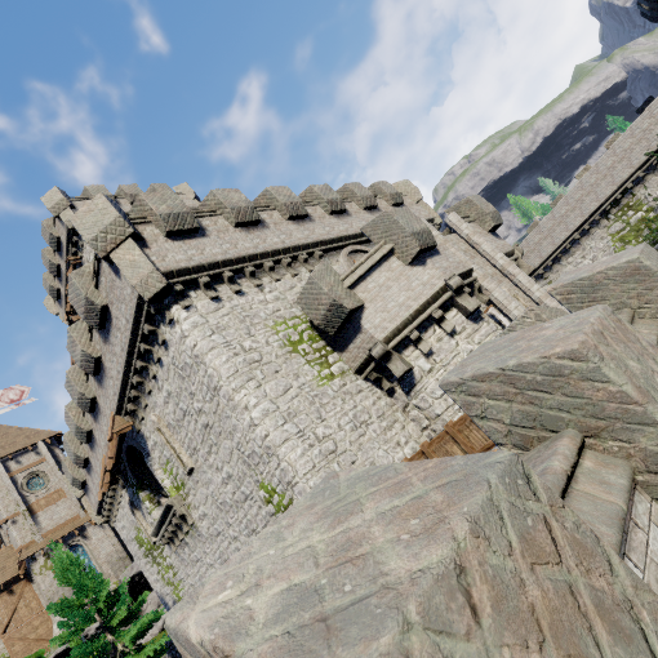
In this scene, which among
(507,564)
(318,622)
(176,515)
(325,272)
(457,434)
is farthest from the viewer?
(176,515)

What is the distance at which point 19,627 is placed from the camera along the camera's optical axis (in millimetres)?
31425

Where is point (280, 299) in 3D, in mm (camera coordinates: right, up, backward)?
(-1814, 1060, -15429)

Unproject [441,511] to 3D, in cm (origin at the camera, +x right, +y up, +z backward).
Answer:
(47, -77, -171)

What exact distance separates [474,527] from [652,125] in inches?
1584

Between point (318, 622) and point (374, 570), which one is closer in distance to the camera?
point (318, 622)

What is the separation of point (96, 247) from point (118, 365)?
4981 mm

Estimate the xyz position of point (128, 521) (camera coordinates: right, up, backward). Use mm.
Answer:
(-11253, -10826, -22678)

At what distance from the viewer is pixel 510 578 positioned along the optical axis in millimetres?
1474

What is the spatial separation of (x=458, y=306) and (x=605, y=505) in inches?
455

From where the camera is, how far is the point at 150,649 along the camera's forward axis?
17228 millimetres

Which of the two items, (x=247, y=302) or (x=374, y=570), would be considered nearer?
(x=374, y=570)

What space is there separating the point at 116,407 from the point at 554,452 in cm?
1780

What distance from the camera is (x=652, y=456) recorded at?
308 cm

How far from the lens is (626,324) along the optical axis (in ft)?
13.2

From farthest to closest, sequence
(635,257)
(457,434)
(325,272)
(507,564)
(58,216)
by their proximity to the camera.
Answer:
(58,216), (325,272), (457,434), (635,257), (507,564)

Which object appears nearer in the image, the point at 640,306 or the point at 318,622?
the point at 318,622

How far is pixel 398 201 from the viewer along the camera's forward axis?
25.5 m

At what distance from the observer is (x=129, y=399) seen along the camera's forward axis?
16.6 m

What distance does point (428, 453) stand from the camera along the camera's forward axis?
39.6 feet

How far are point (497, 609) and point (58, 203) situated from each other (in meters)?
34.0

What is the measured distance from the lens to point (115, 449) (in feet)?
58.0

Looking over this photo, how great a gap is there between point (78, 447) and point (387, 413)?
18167 millimetres
